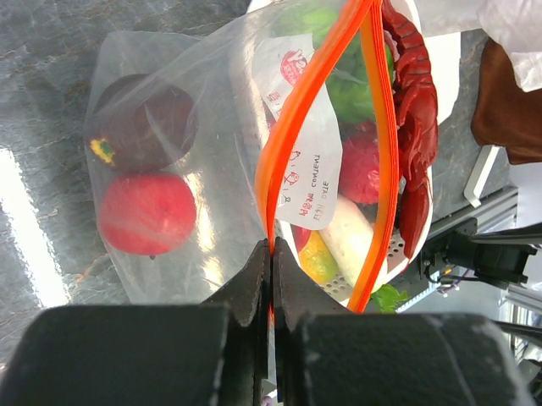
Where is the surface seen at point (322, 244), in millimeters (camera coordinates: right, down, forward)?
(52, 44, 371)

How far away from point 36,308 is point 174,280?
124 millimetres

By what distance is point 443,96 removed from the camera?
1.754ft

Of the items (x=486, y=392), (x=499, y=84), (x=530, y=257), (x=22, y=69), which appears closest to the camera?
(x=486, y=392)

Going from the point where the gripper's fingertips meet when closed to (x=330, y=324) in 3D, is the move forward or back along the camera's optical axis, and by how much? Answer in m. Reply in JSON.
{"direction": "back", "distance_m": 0.116}

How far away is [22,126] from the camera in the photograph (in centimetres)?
26.9

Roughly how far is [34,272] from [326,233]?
0.909 feet

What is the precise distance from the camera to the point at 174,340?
3.2cm

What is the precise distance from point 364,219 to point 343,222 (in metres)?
0.029

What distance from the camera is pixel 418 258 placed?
0.604 metres

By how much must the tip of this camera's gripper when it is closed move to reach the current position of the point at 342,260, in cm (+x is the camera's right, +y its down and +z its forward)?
(7.4, 4.2, 20.9)

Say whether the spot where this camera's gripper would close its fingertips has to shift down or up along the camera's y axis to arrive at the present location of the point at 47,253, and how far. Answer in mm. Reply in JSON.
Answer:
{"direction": "down", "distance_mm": 25}

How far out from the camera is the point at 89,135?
296 mm

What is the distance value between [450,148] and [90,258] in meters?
0.609

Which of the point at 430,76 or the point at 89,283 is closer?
the point at 89,283

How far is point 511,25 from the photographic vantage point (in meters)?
0.313

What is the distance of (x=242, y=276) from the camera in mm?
100

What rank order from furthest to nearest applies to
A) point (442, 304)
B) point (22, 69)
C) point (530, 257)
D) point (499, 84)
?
1. point (442, 304)
2. point (499, 84)
3. point (530, 257)
4. point (22, 69)

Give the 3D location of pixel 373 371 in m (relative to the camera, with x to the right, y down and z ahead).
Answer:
(0.009, 0.015, 0.030)

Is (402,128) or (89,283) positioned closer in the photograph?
(89,283)

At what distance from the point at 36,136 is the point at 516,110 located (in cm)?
72.4

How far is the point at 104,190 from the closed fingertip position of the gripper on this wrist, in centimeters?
22.6

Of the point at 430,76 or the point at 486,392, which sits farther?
the point at 430,76

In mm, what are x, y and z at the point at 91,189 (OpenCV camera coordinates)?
(-170, -13, 305)

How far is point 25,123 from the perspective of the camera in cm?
27.0

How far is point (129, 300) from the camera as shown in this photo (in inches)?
13.46

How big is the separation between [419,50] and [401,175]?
5.05 inches
